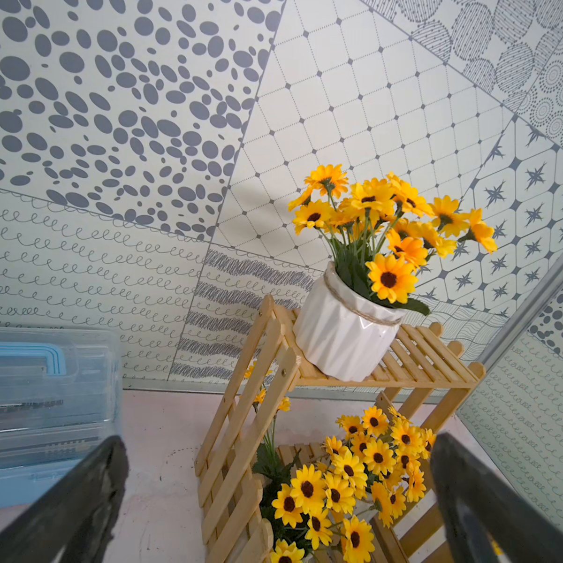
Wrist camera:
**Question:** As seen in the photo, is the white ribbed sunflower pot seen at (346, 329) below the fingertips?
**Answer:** no

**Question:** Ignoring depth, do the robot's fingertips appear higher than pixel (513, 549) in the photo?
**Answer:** yes

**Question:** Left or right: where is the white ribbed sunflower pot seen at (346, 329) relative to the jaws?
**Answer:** right

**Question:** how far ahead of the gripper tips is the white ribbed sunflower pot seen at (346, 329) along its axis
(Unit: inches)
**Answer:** 6.5 in

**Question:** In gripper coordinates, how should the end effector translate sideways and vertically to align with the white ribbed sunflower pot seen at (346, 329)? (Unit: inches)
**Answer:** right 2.3 in, down 3.0 in

